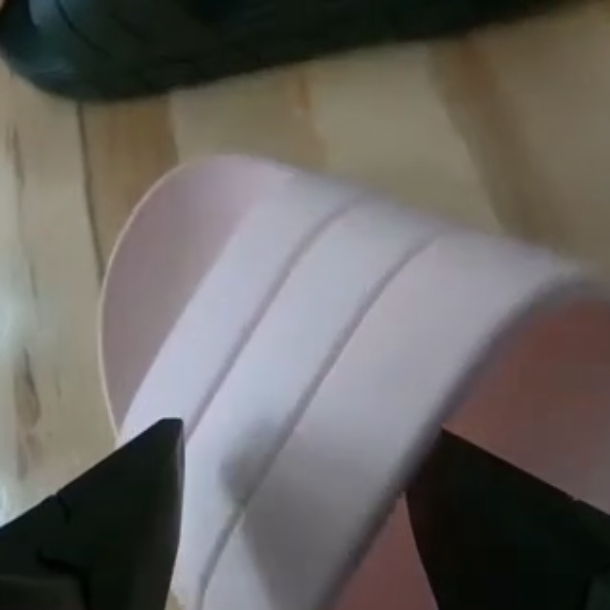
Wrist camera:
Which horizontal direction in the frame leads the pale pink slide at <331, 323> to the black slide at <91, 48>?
Left.

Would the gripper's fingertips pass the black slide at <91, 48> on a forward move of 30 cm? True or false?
True.

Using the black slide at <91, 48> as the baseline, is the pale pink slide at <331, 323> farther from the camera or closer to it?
Closer.

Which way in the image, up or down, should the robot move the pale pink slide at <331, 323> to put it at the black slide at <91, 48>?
Up.

